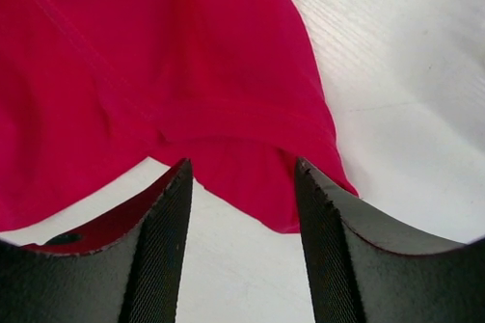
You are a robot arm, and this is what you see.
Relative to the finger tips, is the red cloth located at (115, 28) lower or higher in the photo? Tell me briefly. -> In the photo, the red cloth located at (115, 28) appears higher than the finger tips.
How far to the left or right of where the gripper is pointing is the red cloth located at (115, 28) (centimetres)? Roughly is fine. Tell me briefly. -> From here, 8 cm to the left.
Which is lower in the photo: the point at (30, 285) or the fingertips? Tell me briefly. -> The point at (30, 285) is lower in the photo.
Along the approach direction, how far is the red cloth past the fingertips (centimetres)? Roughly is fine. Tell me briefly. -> Approx. 10 cm.
